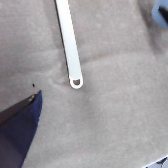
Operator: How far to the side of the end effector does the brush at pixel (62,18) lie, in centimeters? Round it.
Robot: 8 centimeters to the left
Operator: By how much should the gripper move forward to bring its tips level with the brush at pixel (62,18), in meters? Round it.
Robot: approximately 0.24 meters
